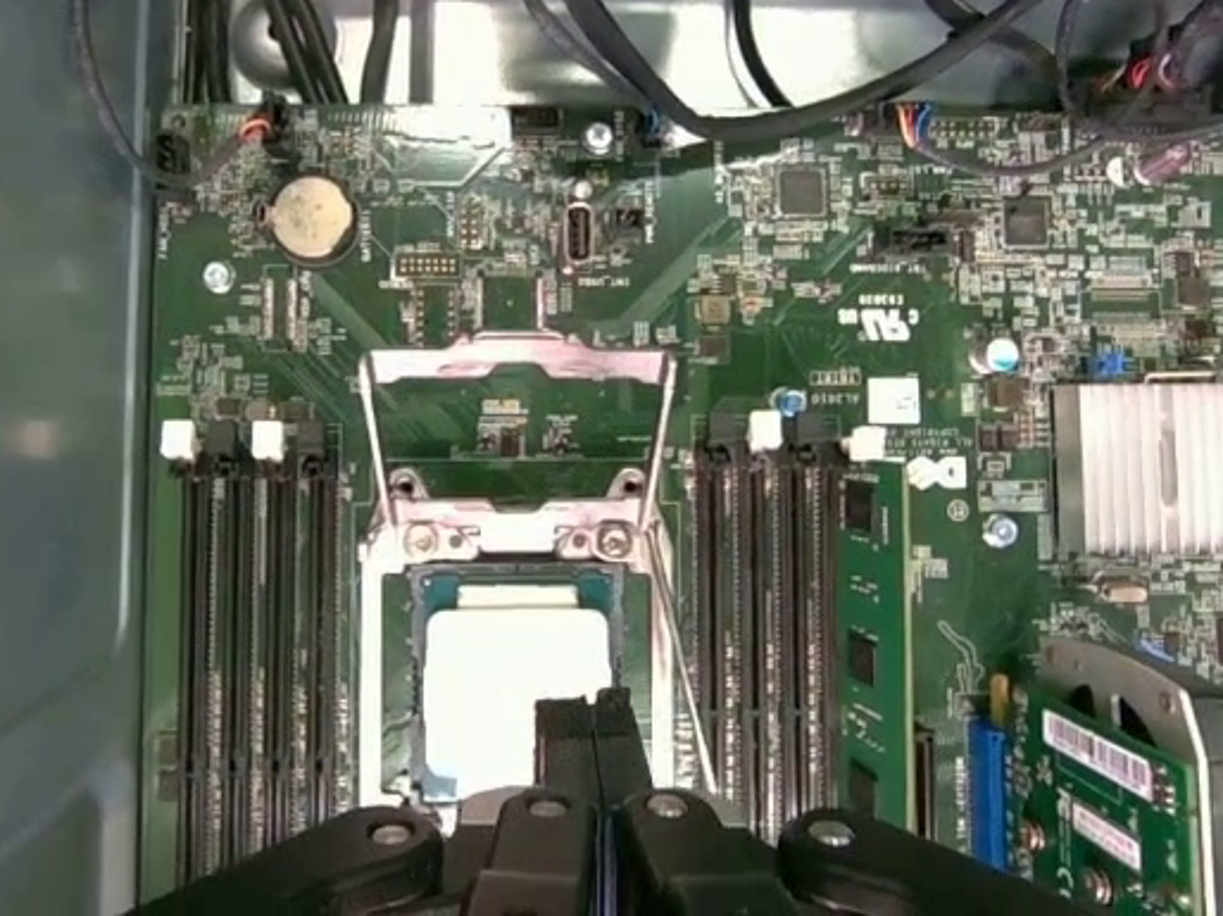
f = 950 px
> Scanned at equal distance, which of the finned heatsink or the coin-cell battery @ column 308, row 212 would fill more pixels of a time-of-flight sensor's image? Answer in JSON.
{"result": "the finned heatsink"}
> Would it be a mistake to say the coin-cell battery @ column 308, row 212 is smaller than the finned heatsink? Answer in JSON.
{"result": "no"}
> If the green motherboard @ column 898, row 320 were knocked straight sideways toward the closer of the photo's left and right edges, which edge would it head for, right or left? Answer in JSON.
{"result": "right"}
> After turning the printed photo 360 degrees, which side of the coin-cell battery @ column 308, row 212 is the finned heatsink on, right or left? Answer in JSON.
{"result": "right"}
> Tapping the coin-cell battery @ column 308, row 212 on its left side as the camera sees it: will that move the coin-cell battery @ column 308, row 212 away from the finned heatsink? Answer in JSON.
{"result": "no"}
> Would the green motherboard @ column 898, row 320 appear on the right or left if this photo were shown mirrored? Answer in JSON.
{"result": "left"}
